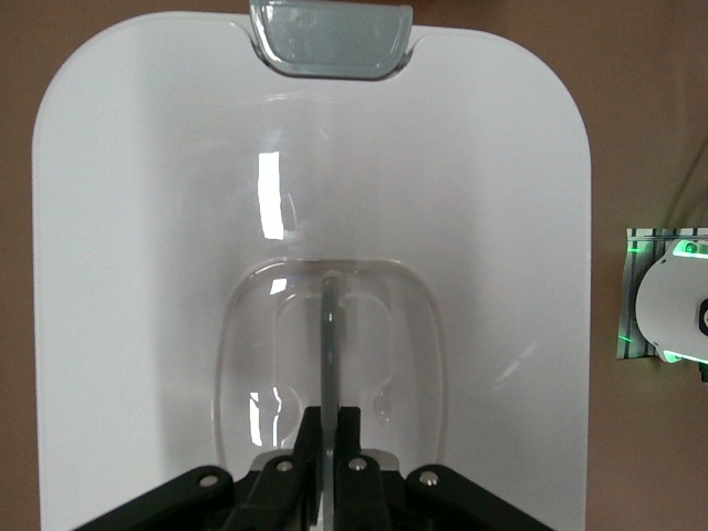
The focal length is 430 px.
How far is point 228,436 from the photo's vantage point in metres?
0.19

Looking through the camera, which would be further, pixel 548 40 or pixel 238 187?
pixel 548 40

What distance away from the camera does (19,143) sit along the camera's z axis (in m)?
0.41

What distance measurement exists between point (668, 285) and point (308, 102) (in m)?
0.60

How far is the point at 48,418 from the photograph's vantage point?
162 mm

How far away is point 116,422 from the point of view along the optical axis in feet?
0.57

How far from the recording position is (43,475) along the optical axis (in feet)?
0.53

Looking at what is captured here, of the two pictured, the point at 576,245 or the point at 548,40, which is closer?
the point at 576,245

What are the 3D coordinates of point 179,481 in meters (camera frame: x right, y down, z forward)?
(-0.046, 0.054, 0.109)

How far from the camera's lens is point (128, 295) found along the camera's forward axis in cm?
17.9

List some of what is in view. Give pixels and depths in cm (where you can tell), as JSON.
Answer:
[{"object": "lid", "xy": [145, 277], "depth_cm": 18.3}, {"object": "clear handle", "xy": [333, 332]}]

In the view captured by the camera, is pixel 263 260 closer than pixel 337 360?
No

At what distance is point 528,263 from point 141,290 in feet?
0.56

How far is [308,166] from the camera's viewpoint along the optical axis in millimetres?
186

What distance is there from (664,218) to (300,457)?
27.97 inches

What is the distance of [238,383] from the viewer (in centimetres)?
19.4

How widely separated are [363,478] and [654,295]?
2.068ft

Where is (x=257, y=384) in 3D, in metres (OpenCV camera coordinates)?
(-0.046, 0.052, 0.194)
